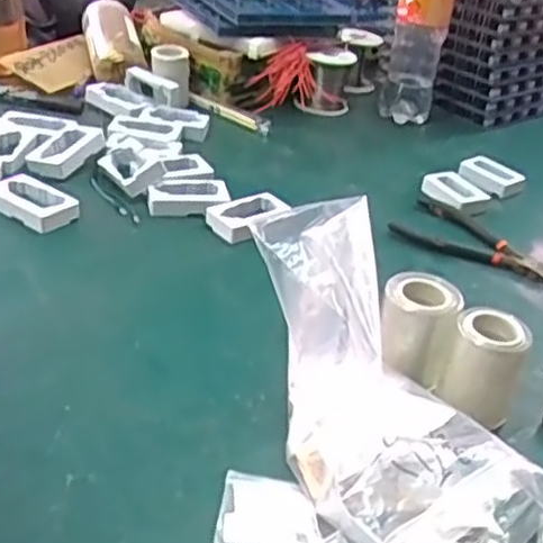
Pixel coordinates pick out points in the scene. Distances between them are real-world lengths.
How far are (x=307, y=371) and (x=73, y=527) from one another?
0.161 meters

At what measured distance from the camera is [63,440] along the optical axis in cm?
45.3

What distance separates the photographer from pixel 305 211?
0.473m

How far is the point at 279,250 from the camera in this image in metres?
0.470

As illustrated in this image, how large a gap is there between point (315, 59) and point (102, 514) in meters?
0.640

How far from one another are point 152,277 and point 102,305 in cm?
5.3

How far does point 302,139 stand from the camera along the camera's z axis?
2.860 ft

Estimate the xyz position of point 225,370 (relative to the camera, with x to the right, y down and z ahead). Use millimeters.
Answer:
(-30, 65, 521)

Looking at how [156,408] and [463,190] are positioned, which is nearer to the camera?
[156,408]

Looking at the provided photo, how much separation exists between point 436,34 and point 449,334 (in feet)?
1.726

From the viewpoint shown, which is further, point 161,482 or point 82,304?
point 82,304

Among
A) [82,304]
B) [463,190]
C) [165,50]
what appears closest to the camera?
[82,304]

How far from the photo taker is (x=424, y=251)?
673 mm

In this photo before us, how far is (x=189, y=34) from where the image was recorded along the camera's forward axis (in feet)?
2.891

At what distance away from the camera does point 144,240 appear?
64.8 centimetres

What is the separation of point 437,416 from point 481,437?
0.026 metres

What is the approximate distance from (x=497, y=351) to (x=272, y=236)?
152 mm

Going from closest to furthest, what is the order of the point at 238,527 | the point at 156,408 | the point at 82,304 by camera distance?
the point at 238,527 < the point at 156,408 < the point at 82,304

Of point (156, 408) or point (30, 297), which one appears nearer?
point (156, 408)

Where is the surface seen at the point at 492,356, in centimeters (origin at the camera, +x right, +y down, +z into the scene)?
(13.4, 5.2, 46.9)

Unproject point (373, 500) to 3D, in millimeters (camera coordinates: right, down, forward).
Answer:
(46, 103, 350)

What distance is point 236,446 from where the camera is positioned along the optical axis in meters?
0.461

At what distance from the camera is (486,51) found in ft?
3.093
